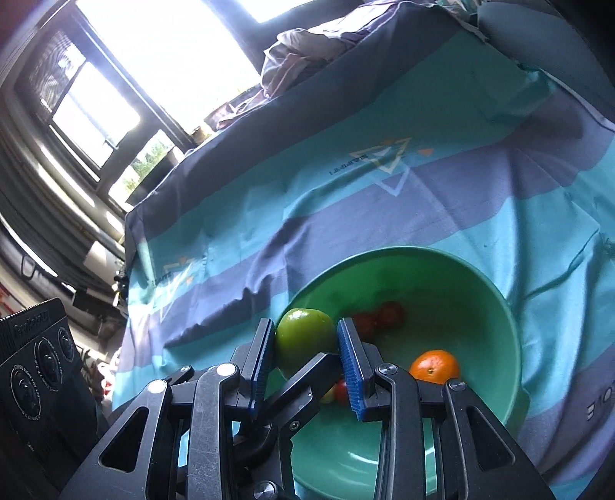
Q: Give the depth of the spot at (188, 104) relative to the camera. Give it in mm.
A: 957 millimeters
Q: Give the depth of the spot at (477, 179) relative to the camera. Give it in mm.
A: 278 millimeters
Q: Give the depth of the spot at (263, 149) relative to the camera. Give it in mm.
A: 535 millimeters
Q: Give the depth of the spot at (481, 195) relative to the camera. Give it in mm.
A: 259 millimeters
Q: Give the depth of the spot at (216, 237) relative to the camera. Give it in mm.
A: 561 millimeters
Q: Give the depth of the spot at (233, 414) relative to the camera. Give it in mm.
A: 66 millimeters
